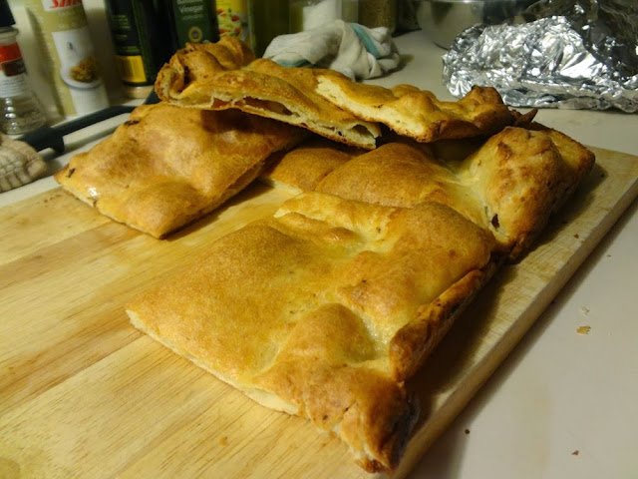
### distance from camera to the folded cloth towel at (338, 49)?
about 91.2 cm

